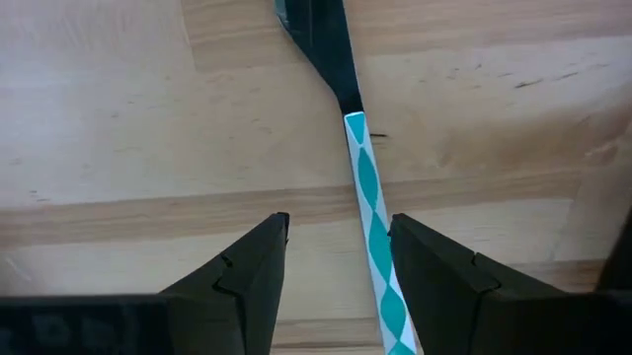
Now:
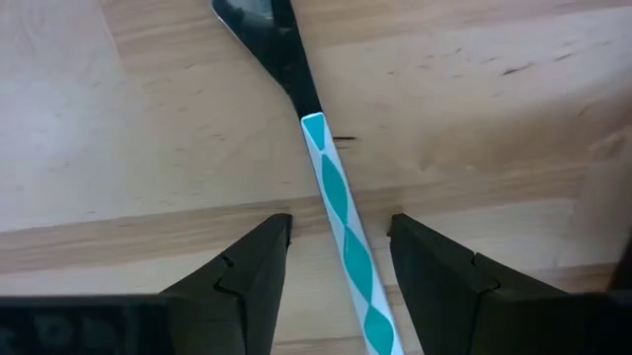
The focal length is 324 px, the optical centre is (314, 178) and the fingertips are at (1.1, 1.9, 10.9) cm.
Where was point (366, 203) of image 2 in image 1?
[393, 194]
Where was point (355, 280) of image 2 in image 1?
[376, 263]
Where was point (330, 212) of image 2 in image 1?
[361, 200]
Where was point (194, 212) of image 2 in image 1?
[237, 195]
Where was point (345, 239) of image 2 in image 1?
[371, 225]
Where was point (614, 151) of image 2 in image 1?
[609, 157]
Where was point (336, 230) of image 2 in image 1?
[365, 217]
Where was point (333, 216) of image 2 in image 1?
[363, 203]
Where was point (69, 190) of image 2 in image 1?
[128, 171]
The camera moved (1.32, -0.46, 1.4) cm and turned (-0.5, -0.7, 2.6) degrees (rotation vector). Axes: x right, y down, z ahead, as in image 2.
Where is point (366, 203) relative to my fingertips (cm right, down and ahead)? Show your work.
In image 1: (393, 194)
Lens distortion: small
With the camera's turn undone = (393, 194) rotated by (0.5, 0.7, -2.6) degrees = (398, 188)
Shift in x = 398 − 366 = 32 px
Pixels from centre = 398 − 314 = 84 px
Depth = (focal length × move right − pixels from centre × move ahead) ÷ shift = (324 × 1.32 − 84 × 1.4) ÷ 32 = (427.68 − 117.6) ÷ 32 = 310.08 ÷ 32 = 9.7 cm
Right of the camera = (x − centre x) × depth ÷ focal length = (366 − 314) × 9.7 ÷ 324 = 1.6 cm
Down from the camera = (y − centre y) × depth ÷ focal length = (203 − 178) × 9.7 ÷ 324 = 0.7 cm
From the fingertips = (right, down, depth) − fingertips = (1.6, 0.7, 9.7) − (1.1, 1.9, 10.9) = (0.5, -1.2, -1.2) cm
Is that point where the fingertips would close? maybe
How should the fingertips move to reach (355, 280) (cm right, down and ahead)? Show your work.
In image 1: (376, 263)
Lens distortion: small
With the camera's turn undone = (376, 263) rotated by (0.5, 0.7, -2.6) degrees = (384, 257)
Shift in x = 384 − 355 = 29 px
Pixels from centre = 384 − 314 = 70 px
Depth = (focal length × move right − pixels from centre × move ahead) ÷ shift = (324 × 1.32 − 70 × 1.4) ÷ 29 = (427.68 − 98) ÷ 29 = 329.68 ÷ 29 = 11.4 cm
Right of the camera = (x − centre x) × depth ÷ focal length = (355 − 314) × 11.4 ÷ 324 = 1.4 cm
Down from the camera = (y − centre y) × depth ÷ focal length = (280 − 178) × 11.4 ÷ 324 = 3.6 cm
From the fingertips = (right, down, depth) − fingertips = (1.4, 3.6, 11.4) − (1.1, 1.9, 10.9) = (0.3, 1.7, 0.5) cm
Is that point where the fingertips would close? no
